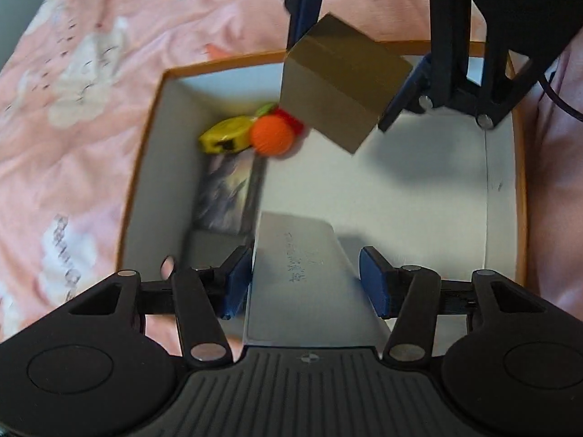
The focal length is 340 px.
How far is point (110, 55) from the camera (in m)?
0.492
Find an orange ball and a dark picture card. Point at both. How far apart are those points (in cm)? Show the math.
Orange ball: at (271, 135), depth ≈ 31.7 cm
Dark picture card: at (228, 194), depth ≈ 32.8 cm
Difference across the image ≈ 7.2 cm
Depth difference = 32.8 − 31.7 = 1.1 cm
Distance = √(difference across the image² + depth difference²) = √(7.2² + 1.1²) = 7.3 cm
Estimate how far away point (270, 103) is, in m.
0.327
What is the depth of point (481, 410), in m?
0.040
